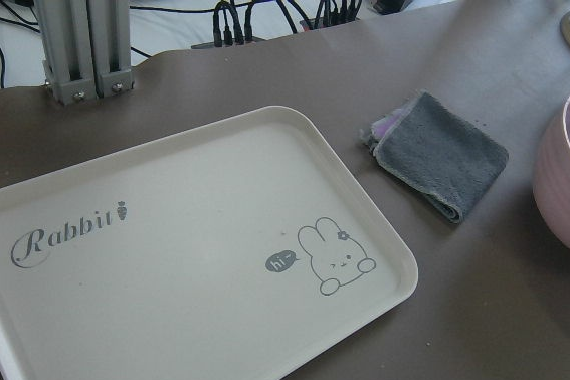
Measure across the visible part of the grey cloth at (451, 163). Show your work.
True size ≈ 12.4 cm
Endpoints: (389, 115), (485, 190)
Size in pixels = √((485 − 389)² + (190 − 115)²) = 122 px
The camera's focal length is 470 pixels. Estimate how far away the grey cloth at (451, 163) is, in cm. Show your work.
Distance from the camera = focal length × true size ÷ size in pixels = 470 × 12.4 ÷ 122 = 47.8 cm
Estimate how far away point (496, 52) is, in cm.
61.5
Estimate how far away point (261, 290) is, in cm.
36.5
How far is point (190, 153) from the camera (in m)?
0.41
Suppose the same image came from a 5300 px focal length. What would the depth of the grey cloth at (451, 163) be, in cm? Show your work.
Distance from the camera = focal length × true size ÷ size in pixels = 5300 × 12.4 ÷ 122 = 538.7 cm
